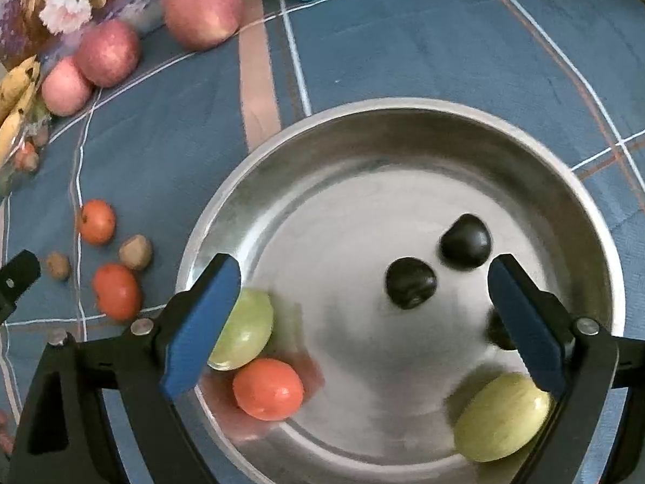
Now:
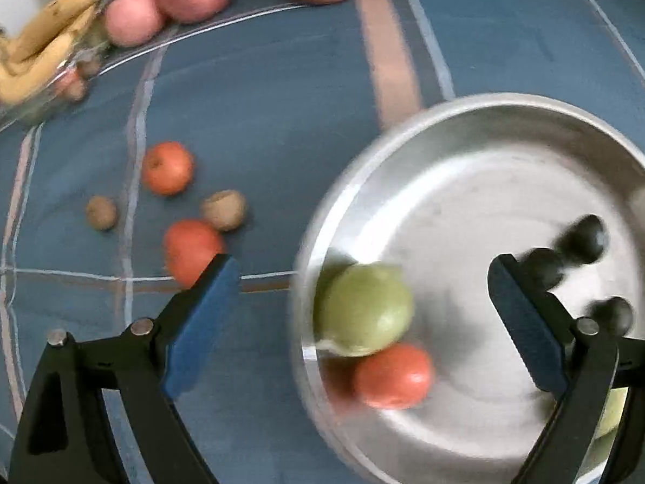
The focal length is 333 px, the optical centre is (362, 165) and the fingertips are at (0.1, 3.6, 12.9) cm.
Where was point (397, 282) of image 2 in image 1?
[260, 302]
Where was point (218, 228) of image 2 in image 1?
[131, 269]
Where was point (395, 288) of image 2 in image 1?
[256, 308]
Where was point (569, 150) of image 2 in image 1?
[439, 148]
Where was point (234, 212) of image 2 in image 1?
[140, 253]
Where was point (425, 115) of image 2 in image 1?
[272, 141]
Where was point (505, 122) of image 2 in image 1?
[356, 133]
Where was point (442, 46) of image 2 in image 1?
[304, 67]
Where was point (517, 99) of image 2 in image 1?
[367, 107]
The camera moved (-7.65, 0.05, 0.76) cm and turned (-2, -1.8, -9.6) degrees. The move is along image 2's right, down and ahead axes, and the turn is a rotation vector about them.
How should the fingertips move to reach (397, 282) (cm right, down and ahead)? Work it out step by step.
In image 1: (260, 302)
Lens distortion: too large to triangulate
Depth by eye ≈ 14.0 cm
Right of the camera ≈ 1.5 cm
Down from the camera ≈ 5.1 cm
Offset = (right, down, depth) - fingertips = (1.5, 5.1, 14.0) - (0.1, 3.6, 12.9) = (1.4, 1.5, 1.1) cm
Between the fingers? maybe
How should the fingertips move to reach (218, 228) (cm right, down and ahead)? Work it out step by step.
In image 1: (131, 269)
Lens distortion: too large to triangulate
Depth by eye ≈ 17.8 cm
Right of the camera ≈ -8.3 cm
Down from the camera ≈ 3.7 cm
Offset = (right, down, depth) - fingertips = (-8.3, 3.7, 17.8) - (0.1, 3.6, 12.9) = (-8.4, 0.1, 4.9) cm
Between the fingers? no
